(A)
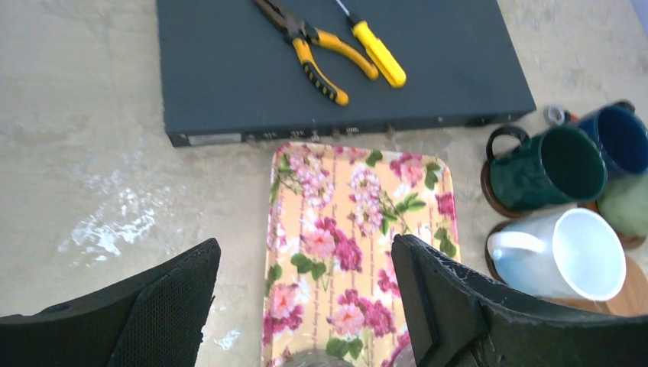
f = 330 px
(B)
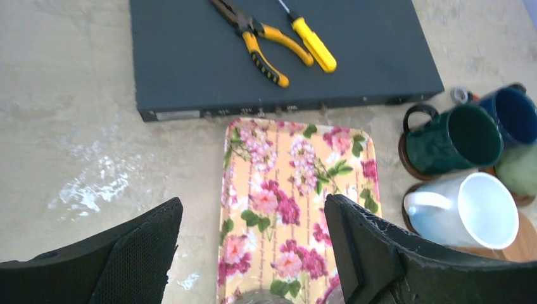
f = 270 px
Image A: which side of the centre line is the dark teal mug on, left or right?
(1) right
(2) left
1
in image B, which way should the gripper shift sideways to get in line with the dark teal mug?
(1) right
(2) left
1
